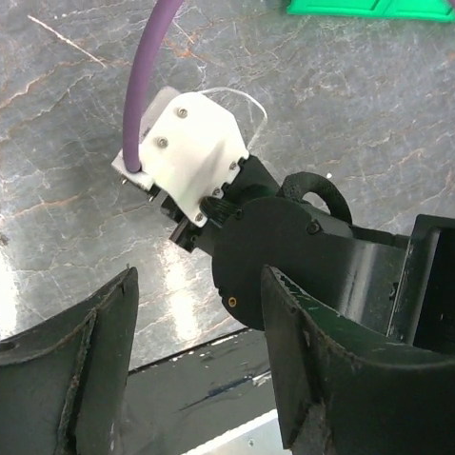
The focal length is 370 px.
Q: How far forward, along the gripper's axis, is the purple hose seen at (x=132, y=145) from the tips of the jaws (cm)? Leave out the unit.
A: 6.5
Q: Should the TCP slide left or right to align with the purple hose seen at (x=132, y=145)?
A: left
